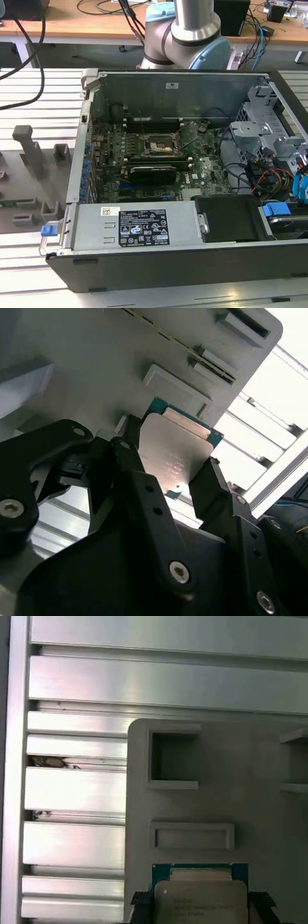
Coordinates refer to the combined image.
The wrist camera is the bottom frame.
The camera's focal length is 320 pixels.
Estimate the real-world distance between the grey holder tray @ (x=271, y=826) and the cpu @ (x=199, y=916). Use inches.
The estimated distance from the cpu @ (x=199, y=916) to the grey holder tray @ (x=271, y=826) is 4.3 in.
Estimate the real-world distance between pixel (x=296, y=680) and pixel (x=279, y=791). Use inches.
The estimated distance from pixel (x=279, y=791) to pixel (x=296, y=680) is 3.2 in.
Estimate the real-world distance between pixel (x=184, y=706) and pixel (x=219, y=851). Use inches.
The estimated distance from pixel (x=219, y=851) to pixel (x=184, y=706) is 4.2 in.
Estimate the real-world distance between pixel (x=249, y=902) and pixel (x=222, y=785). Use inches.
The estimated distance from pixel (x=222, y=785) to pixel (x=249, y=902) is 3.9 in.
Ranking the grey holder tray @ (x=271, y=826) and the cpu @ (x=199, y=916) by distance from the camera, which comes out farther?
Between the grey holder tray @ (x=271, y=826) and the cpu @ (x=199, y=916), the greater distance from the camera belongs to the grey holder tray.
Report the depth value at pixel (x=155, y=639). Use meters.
The camera sees pixel (x=155, y=639) at a depth of 0.234 m.
